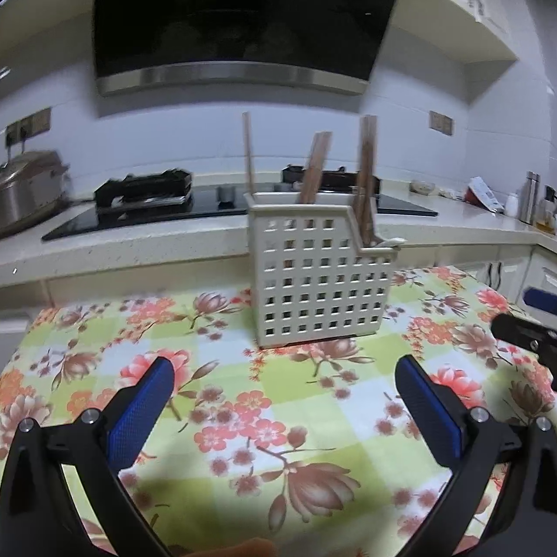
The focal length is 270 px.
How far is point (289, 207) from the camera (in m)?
0.208
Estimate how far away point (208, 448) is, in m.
0.166
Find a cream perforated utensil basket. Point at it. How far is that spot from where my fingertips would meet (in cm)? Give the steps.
Where the fingertips would meet: at (284, 354), depth: about 13.1 cm
Cream perforated utensil basket: at (318, 285), depth: about 25.1 cm
Forward = object depth - fingertip depth = 25.1 - 13.1 = 12.0 cm
Right of the fingertips: about 3.2 cm
Down from the fingertips: about -3.4 cm
Total distance = sqrt(forward^2 + right^2 + down^2) = sqrt(12.0^2 + 3.2^2 + (-3.4)^2) = 12.9 cm
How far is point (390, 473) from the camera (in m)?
0.146
